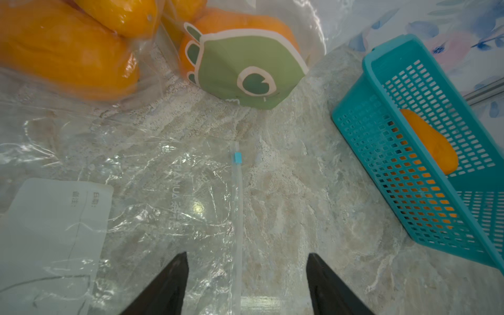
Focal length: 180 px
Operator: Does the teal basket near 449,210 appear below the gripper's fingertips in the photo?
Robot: No
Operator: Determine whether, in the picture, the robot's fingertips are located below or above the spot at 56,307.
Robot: Above
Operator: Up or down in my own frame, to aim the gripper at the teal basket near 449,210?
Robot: Down
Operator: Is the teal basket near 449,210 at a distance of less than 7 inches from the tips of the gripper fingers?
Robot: No
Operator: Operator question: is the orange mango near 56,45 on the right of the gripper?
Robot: No
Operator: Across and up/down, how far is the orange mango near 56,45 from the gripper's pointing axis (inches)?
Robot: 5.6 inches to the left, 4.0 inches up
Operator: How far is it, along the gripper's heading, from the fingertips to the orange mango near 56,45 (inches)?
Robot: 3.6 inches
